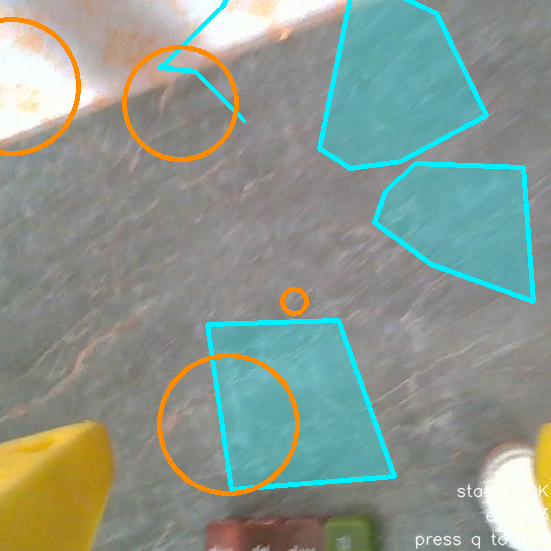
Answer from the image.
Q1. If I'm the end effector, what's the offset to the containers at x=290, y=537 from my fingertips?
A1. 0.8 inches to the left, then 8.1 inches down, then 4.7 inches forward

